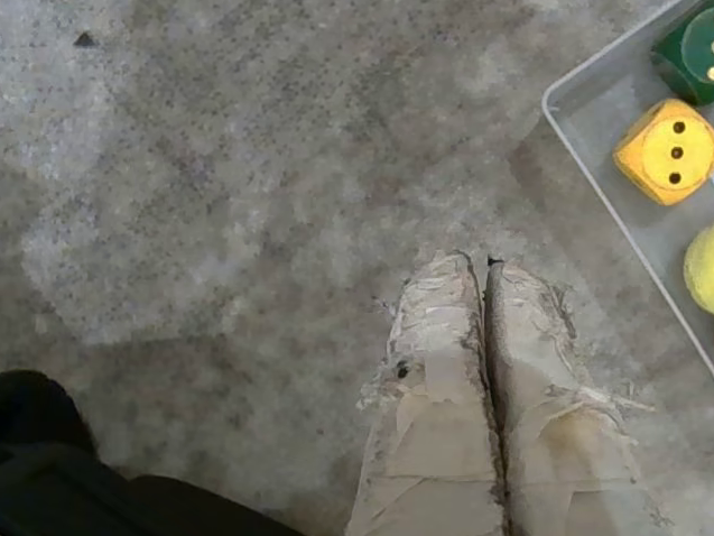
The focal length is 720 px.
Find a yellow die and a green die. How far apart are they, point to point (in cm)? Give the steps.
Yellow die: pixel (670, 147), depth ≈ 42.9 cm
Green die: pixel (711, 46), depth ≈ 41.5 cm
Difference in the image plane ≈ 5.9 cm
Depth difference = 42.9 − 41.5 = 1.4 cm
Straight-line distance = √(difference in the image plane² + depth difference²) = √(5.9² + 1.4²) = 6.1 cm
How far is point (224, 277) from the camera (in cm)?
51.6
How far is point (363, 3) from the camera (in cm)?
46.8
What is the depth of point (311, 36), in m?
0.474
